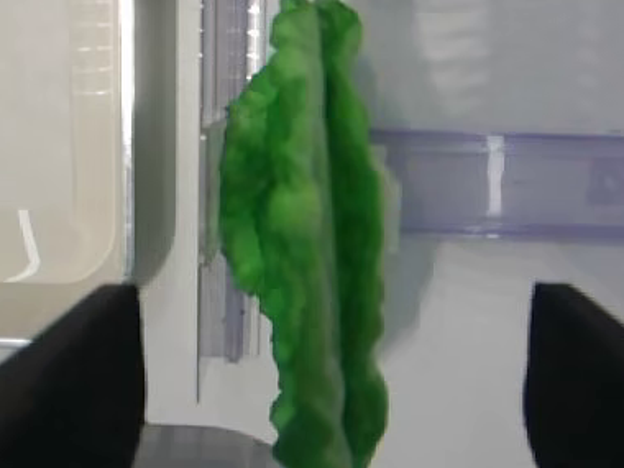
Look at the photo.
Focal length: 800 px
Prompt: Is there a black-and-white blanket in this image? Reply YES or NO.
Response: NO

Prompt: Where along the depth axis is the lettuce, counting from the camera? A rough figure will do.
Response: I'd estimate 13 cm.

